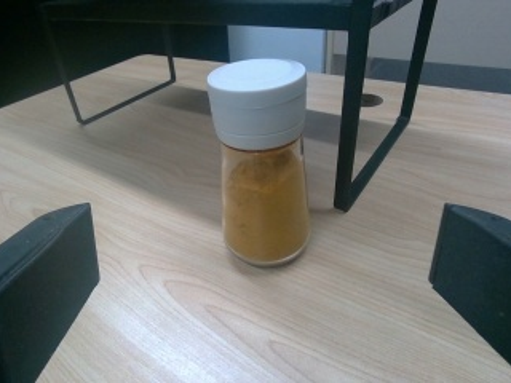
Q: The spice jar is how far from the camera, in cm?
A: About 20.1 centimeters
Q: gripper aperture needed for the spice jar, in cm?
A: About 5.6 centimeters
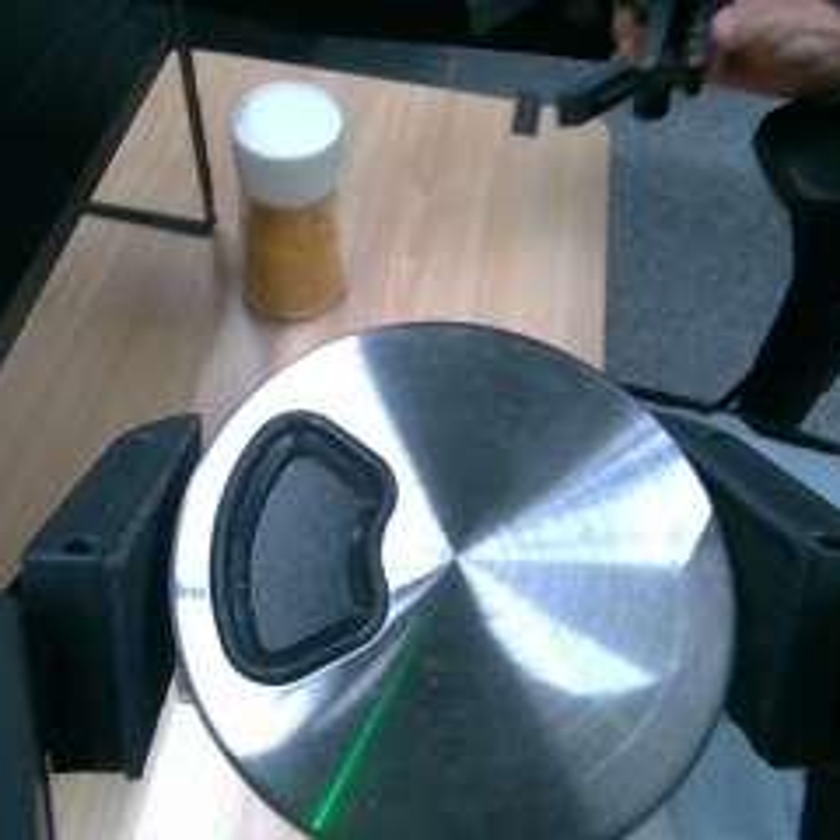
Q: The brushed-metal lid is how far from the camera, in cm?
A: About 7.4 centimeters
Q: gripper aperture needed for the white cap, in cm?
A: About 5.8 centimeters
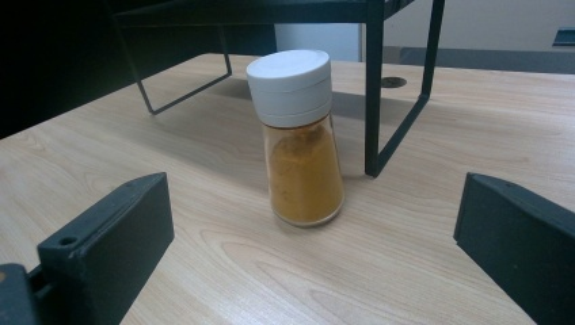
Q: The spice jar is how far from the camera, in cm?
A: About 19.9 centimeters
